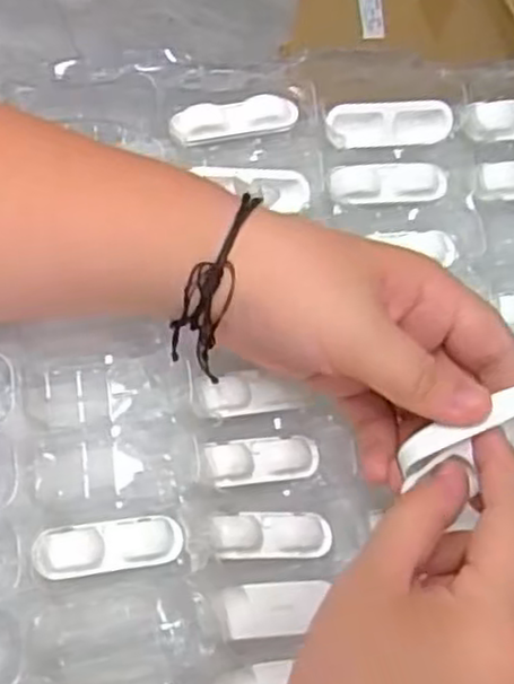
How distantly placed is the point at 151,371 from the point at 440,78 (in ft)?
0.678

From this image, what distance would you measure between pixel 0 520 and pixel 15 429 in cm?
3.8

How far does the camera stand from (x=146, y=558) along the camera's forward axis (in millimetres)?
339

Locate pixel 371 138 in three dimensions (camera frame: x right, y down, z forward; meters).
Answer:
(0.057, -0.102, 0.414)

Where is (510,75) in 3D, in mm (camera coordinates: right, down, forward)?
(126, -133, 418)

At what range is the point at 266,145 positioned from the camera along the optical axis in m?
0.403

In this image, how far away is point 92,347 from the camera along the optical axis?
1.187 ft

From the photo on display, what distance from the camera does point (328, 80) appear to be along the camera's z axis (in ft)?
1.329

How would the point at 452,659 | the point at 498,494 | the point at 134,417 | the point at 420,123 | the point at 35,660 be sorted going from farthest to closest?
1. the point at 420,123
2. the point at 134,417
3. the point at 35,660
4. the point at 498,494
5. the point at 452,659

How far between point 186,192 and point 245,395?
4.38 inches

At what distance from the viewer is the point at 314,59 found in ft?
1.310

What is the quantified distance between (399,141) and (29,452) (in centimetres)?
23.7

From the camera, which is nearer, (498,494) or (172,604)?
(498,494)

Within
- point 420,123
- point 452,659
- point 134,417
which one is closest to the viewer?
point 452,659

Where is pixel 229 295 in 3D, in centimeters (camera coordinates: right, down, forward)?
(-1.0, -1.7, 30.2)

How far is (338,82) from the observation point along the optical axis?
1.333ft

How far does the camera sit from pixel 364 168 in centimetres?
41.4

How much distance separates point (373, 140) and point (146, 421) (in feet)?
0.599

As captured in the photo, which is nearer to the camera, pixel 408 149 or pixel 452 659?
pixel 452 659

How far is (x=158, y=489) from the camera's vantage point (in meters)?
0.355

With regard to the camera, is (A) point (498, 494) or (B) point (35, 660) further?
(B) point (35, 660)

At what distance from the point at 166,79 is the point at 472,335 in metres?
0.190

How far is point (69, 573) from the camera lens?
0.326 metres
